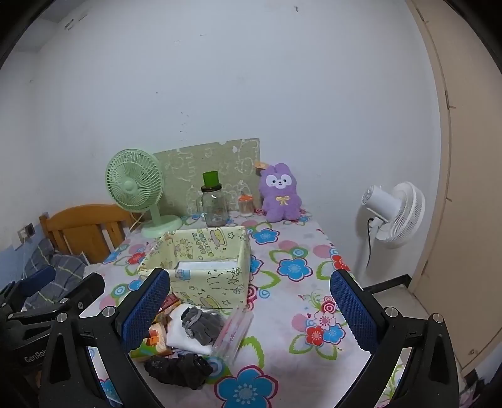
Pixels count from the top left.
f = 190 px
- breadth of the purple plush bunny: 4.8 inches
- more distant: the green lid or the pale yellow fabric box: the green lid
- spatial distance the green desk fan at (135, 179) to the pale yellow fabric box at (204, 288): 16.1 inches
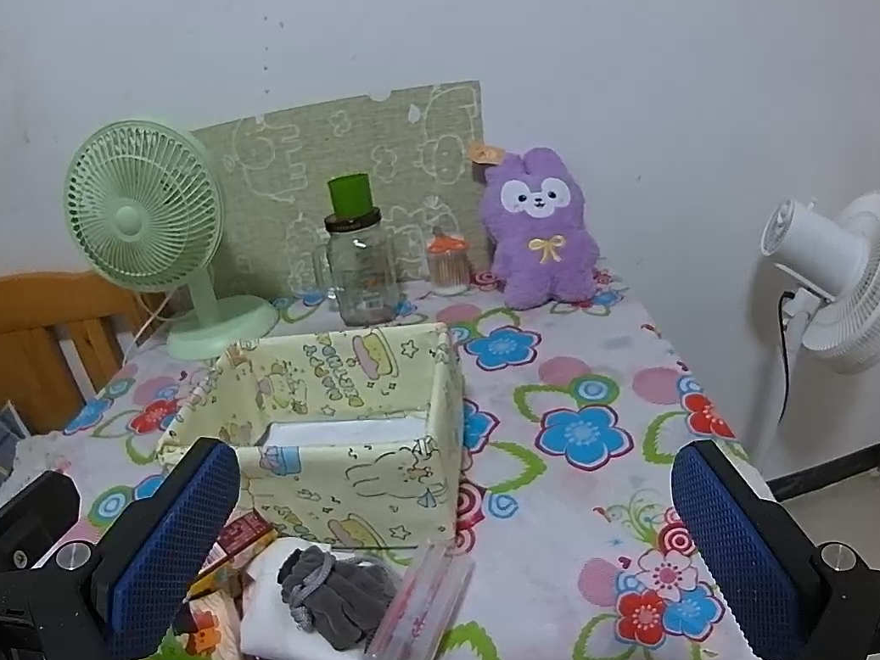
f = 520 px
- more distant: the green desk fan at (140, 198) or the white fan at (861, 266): the white fan
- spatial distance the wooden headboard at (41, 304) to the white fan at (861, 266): 54.0 inches
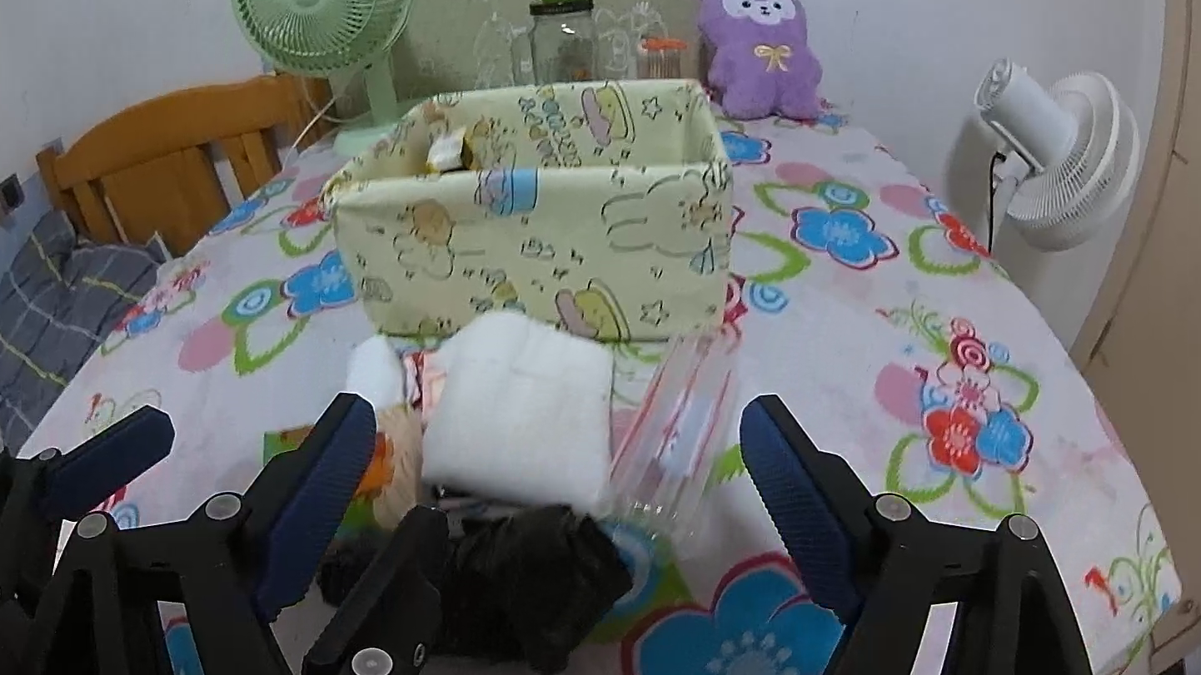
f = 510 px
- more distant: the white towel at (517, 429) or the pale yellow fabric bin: the pale yellow fabric bin
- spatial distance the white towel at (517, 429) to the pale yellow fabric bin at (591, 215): 3.7 inches
